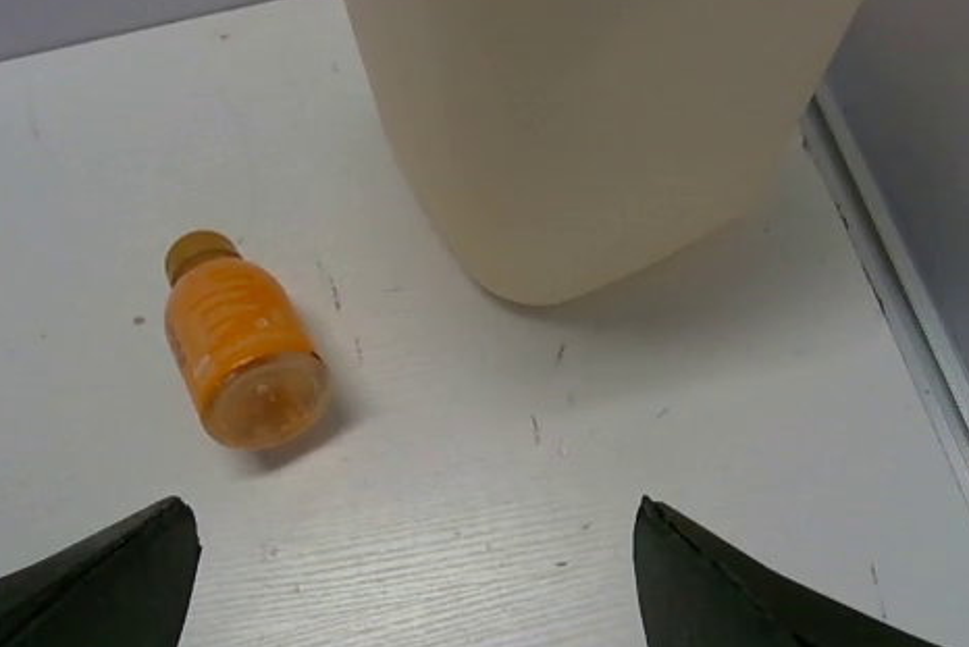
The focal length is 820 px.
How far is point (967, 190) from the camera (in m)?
0.414
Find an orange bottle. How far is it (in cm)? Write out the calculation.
Position in the image: (242, 340)
Edge pixels: (179, 368), (296, 310)
Size in pixels = √((296 - 179)² + (368 - 310)²) = 131 px
Actual size ≈ 6.0 cm
Distance = focal length × actual size / size in pixels = 820 × 6.0 / 131 = 37.6 cm
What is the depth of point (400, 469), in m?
0.409
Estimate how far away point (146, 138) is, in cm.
49.9
